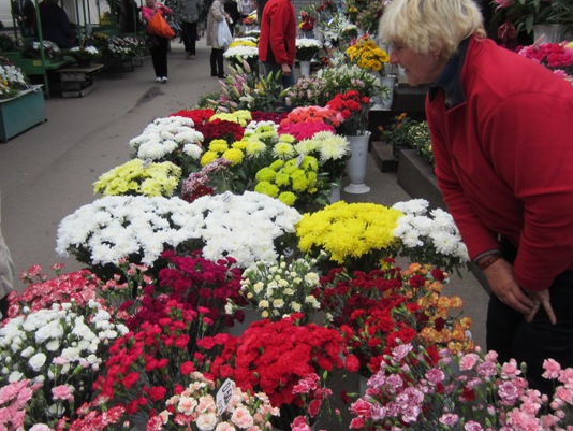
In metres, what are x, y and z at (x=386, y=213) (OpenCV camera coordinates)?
(0.46, -0.01, 2.86)

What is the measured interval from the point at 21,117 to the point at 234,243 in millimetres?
7234

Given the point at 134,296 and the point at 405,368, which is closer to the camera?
the point at 405,368

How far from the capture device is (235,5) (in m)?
19.0

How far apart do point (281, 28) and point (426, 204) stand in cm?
490

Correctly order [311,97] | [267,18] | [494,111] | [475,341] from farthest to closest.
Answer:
[267,18] → [311,97] → [475,341] → [494,111]

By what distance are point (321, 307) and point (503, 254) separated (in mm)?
748

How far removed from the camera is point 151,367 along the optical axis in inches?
72.7

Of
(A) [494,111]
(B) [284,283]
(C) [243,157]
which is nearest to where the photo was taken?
(A) [494,111]

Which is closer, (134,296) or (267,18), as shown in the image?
(134,296)

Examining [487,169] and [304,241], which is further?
[304,241]

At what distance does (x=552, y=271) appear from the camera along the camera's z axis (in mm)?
1779

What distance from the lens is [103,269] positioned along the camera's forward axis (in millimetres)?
2953

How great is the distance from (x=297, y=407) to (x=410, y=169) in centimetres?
370

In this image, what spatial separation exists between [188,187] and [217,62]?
10778 millimetres

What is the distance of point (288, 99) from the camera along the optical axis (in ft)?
21.0

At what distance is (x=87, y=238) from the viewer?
9.69 ft

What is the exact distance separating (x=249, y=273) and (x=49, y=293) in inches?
30.2

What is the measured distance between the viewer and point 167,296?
7.77 feet

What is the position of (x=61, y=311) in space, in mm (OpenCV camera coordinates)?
(-755, 321, 2040)

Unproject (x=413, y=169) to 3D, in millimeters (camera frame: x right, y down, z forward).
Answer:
(1089, -399, 5332)

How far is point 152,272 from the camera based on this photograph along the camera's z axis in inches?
115

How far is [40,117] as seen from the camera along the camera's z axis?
9.38 meters
